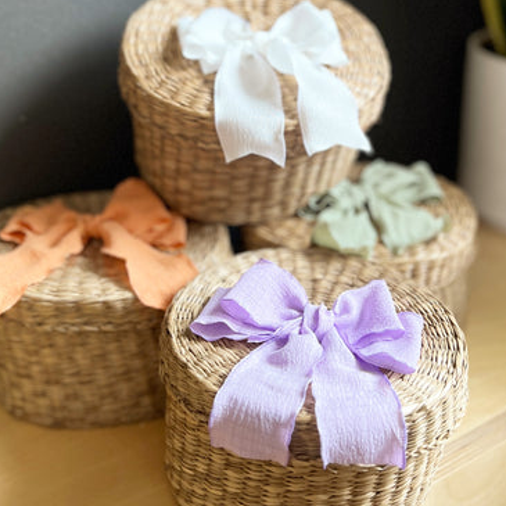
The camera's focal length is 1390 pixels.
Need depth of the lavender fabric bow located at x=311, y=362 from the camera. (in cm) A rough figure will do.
about 74cm
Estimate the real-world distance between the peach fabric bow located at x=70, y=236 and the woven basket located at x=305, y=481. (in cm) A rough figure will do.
about 23cm
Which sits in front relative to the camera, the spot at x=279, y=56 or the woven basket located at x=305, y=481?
the woven basket located at x=305, y=481
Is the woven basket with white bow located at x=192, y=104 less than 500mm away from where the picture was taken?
no
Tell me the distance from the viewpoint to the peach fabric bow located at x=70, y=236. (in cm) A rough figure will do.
about 86cm
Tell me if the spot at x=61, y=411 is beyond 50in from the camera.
no
